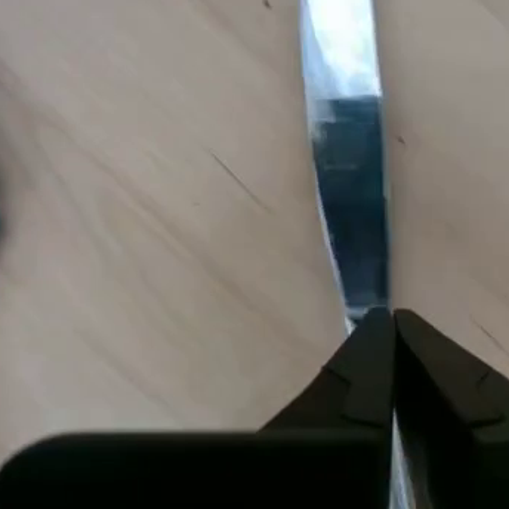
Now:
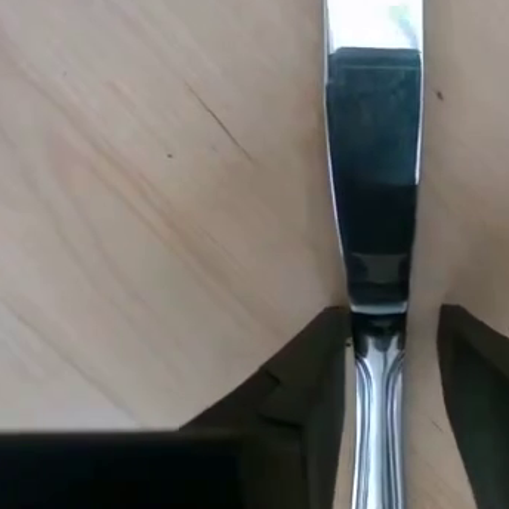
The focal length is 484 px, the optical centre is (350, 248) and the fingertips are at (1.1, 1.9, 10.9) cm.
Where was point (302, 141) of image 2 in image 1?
[296, 185]
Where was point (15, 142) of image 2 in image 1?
[79, 204]
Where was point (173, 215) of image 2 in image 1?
[203, 251]
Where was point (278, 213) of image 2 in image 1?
[284, 243]
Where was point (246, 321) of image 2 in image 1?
[266, 333]
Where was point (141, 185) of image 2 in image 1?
[176, 230]
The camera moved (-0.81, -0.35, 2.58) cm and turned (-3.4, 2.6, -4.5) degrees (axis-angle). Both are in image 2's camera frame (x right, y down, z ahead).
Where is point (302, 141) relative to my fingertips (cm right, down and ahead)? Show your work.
Match in image 1: (296, 185)
Lens distortion: small
Without the rotation = (296, 185) rotated by (3.4, -2.6, 4.5) degrees = (279, 150)
Shift in x = 279 - 302 = -23 px
Pixels from centre = 279 - 350 = -71 px
Depth = (focal length * move right - pixels from centre * move ahead) / shift = (484 * (-0.81) - (-71) * 2.58) / (-23) = (-392.04 - (-183.18)) / (-23) = -208.86 / (-23) = 9.1 cm
Right of the camera = (x - centre x) * depth / focal length = (302 - 350) * 9.1 / 484 = -0.9 cm
Down from the camera = (y - centre y) * depth / focal length = (141 - 248) * 9.1 / 484 = -2.0 cm
Offset = (right, down, depth) - fingertips = (-0.9, -2.0, 9.1) - (1.1, 1.9, 10.9) = (-2.0, -3.9, -1.8) cm
Would the fingertips close on that exact spot? no
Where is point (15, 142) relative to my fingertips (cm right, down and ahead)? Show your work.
Match in image 1: (79, 204)
Lens distortion: small
Without the rotation = (79, 204) rotated by (3.4, -2.6, 4.5) degrees = (53, 150)
Shift in x = 53 - 15 = 38 px
Pixels from centre = 53 - 350 = -297 px
Depth = (focal length * move right - pixels from centre * move ahead) / shift = (484 * (-0.81) - (-297) * 2.58) / 38 = (-392.04 - (-766.26)) / 38 = 374.22 / 38 = 9.8 cm
Right of the camera = (x - centre x) * depth / focal length = (15 - 350) * 9.8 / 484 = -6.8 cm
Down from the camera = (y - centre y) * depth / focal length = (142 - 248) * 9.8 / 484 = -2.1 cm
Offset = (right, down, depth) - fingertips = (-6.8, -2.1, 9.8) - (1.1, 1.9, 10.9) = (-7.9, -4.0, -1.1) cm
Would the fingertips close on that exact spot? no
